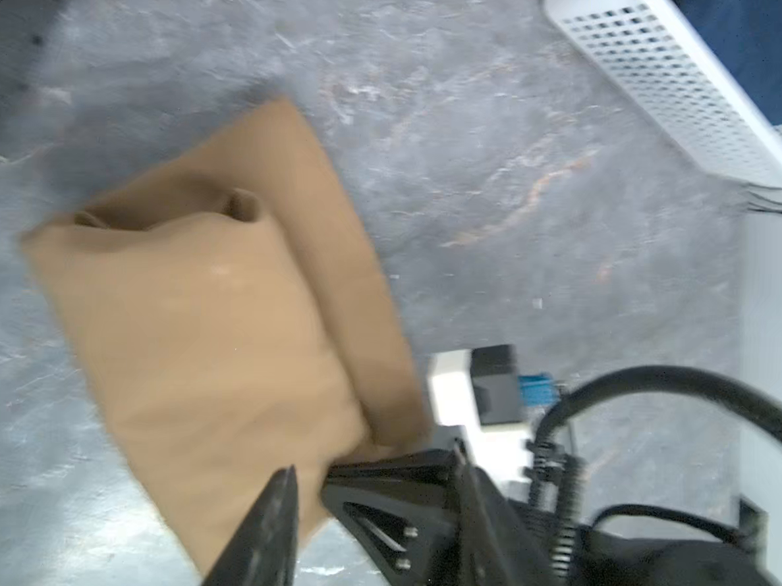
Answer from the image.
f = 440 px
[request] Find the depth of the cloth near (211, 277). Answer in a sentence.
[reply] The camera is 211 mm from the cloth near (211, 277).
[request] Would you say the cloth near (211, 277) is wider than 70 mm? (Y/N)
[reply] Y
